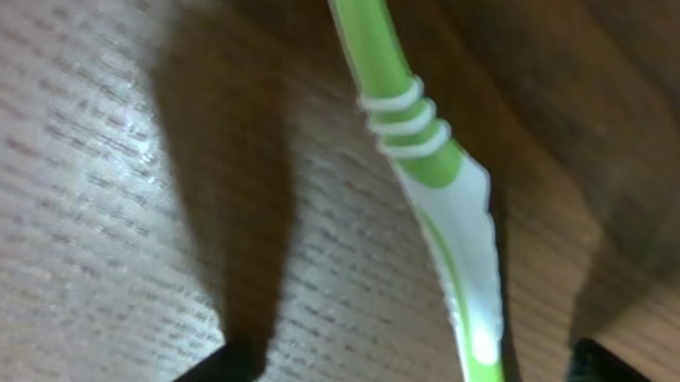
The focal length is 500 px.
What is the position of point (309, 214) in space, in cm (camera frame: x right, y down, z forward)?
(-0.5, 0.4, 8.2)

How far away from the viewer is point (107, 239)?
0.085 m

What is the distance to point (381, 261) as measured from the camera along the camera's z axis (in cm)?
8.6

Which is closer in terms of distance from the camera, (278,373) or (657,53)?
(657,53)

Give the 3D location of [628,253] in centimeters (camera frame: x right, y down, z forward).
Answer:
(5.2, 1.1, 8.5)

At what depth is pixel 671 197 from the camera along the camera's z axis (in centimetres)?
7.9

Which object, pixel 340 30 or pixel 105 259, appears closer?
pixel 340 30

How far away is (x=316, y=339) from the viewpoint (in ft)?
0.314

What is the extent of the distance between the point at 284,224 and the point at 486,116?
36 millimetres

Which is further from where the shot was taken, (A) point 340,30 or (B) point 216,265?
(B) point 216,265

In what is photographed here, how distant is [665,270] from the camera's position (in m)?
0.087

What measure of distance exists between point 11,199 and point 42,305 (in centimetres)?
2.1

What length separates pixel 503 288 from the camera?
89 mm

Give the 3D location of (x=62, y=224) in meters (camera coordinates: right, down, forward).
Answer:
(-0.043, 0.005, 0.084)

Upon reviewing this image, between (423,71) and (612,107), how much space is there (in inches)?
1.18

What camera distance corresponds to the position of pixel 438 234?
8.1 cm

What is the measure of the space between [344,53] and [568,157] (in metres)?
0.039

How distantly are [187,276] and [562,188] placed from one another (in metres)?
0.065

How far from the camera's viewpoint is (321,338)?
95 millimetres

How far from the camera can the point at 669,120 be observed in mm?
72
